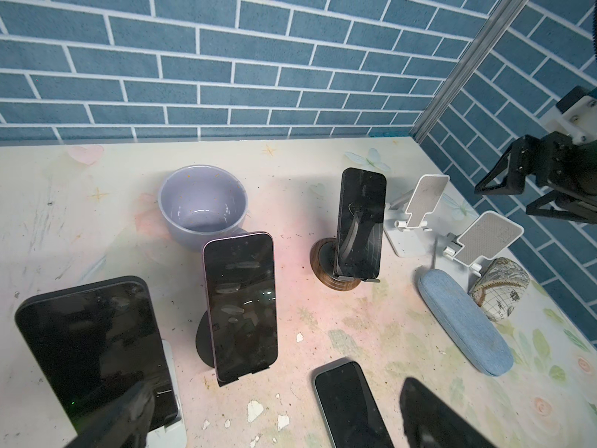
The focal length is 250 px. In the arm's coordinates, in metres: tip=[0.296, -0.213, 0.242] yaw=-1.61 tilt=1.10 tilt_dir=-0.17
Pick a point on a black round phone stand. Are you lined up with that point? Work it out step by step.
Black round phone stand: pixel (203, 339)
Going straight down, the gripper lands at: (221, 422)
Gap right in the image ≈ -0.031 m
Gap up in the image ≈ 0.082 m
Image right, in the arm's axes = (cos(yaw), sin(yaw)) = (cos(-1.61), sin(-1.61)) = (-0.039, -0.999)
Image up, in the arm's axes = (-sin(yaw), cos(yaw)) = (0.999, -0.039)
Move = gap right × image right + gap up × image up = -0.031 × (-0.039, -0.999) + 0.082 × (0.999, -0.039) = (0.083, 0.028) m
Target = tip + move = (0.296, -0.213) + (0.083, 0.028) = (0.379, -0.185) m
Distance to move = √(0.083² + 0.028²) = 0.088 m
Lined up (within 0.02 m)? 0.088 ≥ 0.02, so no
